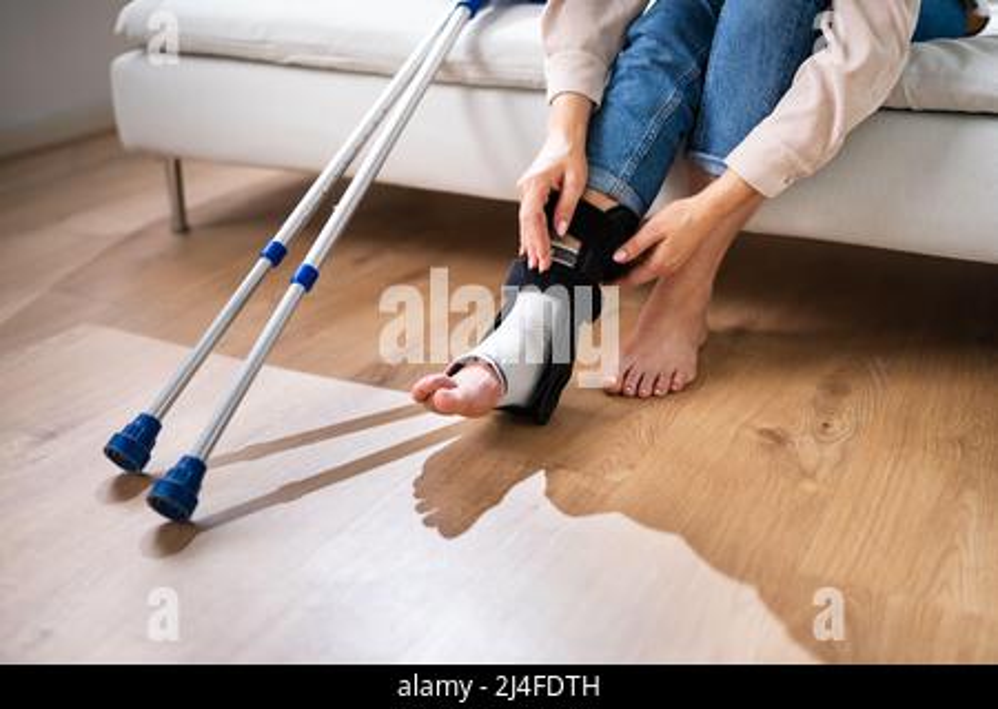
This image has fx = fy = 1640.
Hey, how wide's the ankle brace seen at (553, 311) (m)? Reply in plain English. The ankle brace seen at (553, 311) measures 0.10 meters across.
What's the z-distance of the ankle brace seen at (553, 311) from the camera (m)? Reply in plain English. Along the camera's viewing axis, the ankle brace seen at (553, 311) is 1.90 meters out.
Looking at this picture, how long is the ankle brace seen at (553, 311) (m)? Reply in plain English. The true length of the ankle brace seen at (553, 311), not its pixel size, is 0.27 meters.
